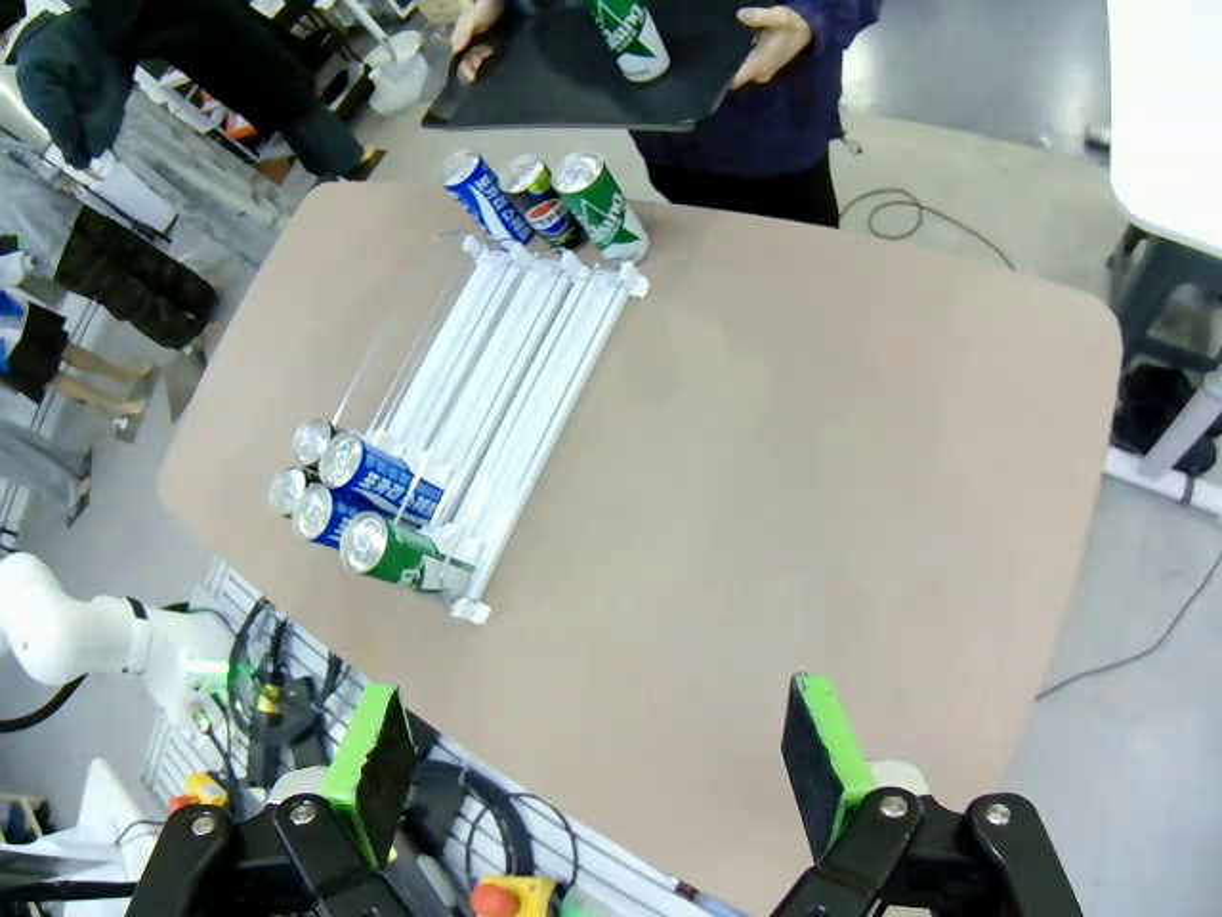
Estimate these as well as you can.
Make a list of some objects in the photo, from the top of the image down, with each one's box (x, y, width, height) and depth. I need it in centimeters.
1. blue soda can: [443, 149, 92, 96], 67.4 cm
2. white table: [160, 183, 959, 730], 55.2 cm
3. white can rack: [365, 237, 284, 386], 72.2 cm
4. blue soda can: [319, 432, 126, 93], 58.1 cm
5. blue soda can: [292, 483, 75, 65], 57.7 cm

